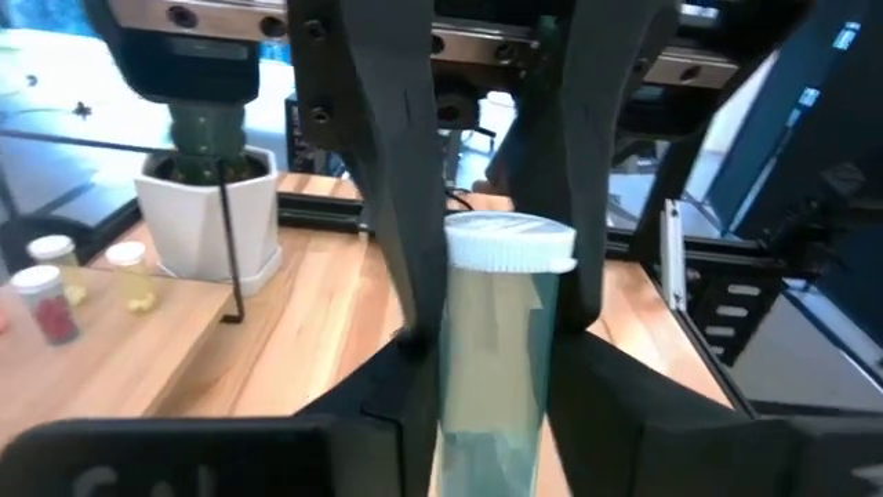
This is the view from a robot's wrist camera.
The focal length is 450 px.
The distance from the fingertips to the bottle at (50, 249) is 428 millimetres.
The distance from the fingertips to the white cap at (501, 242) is 36 millimetres.
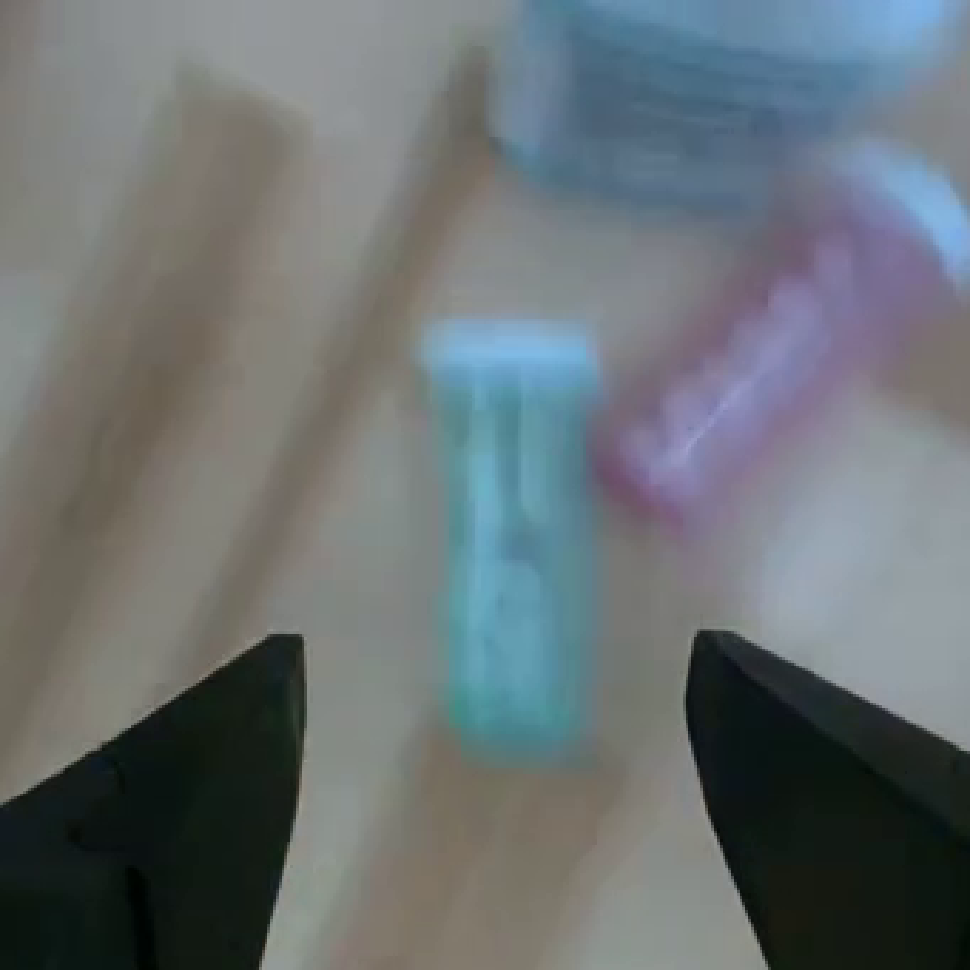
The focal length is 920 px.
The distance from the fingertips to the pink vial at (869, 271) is 101 millimetres.
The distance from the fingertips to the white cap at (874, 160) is 114 millimetres.
